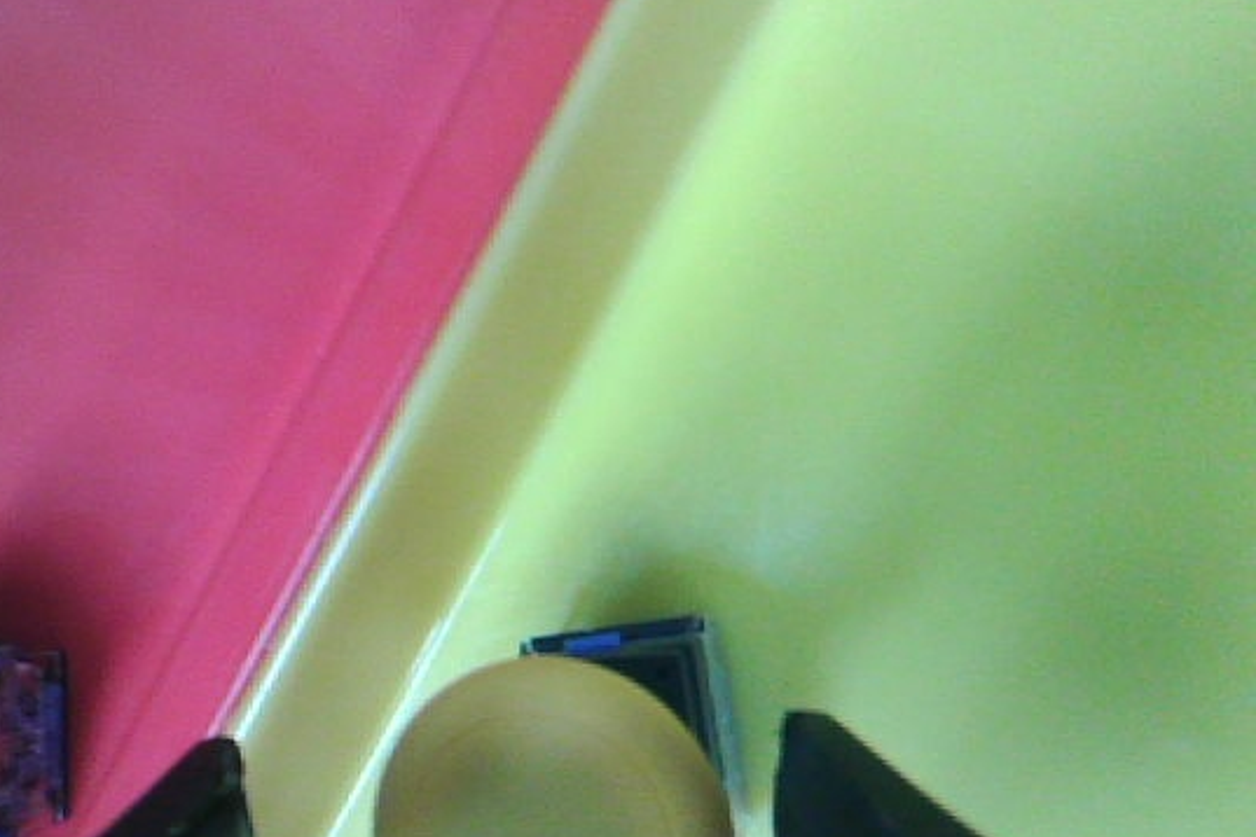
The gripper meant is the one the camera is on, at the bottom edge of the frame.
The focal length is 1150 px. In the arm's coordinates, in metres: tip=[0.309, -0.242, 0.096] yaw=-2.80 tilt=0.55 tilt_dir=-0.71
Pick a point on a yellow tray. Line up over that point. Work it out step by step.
Yellow tray: at (843, 351)
Spot straight below the gripper: (537, 813)
Gap right in the image ~ 0.032 m
Gap up in the image ~ 0.062 m
Image right, in the arm's axes = (cos(yaw), sin(yaw)) = (cos(-2.80), sin(-2.80)) = (-0.942, -0.335)
Image up, in the arm's axes = (-sin(yaw), cos(yaw)) = (0.335, -0.942)
Move = gap right * image right + gap up * image up = 0.032 * (-0.942, -0.335) + 0.062 * (0.335, -0.942) = (-0.009, -0.069) m
New position = tip + move = (0.309, -0.242) + (-0.009, -0.069) = (0.300, -0.311) m
Length of the move = sqrt((-0.009)**2 + (-0.069)**2) = 0.070 m
Lined up to begin with (within 0.02 m)? 0.070 >= 0.02, so no
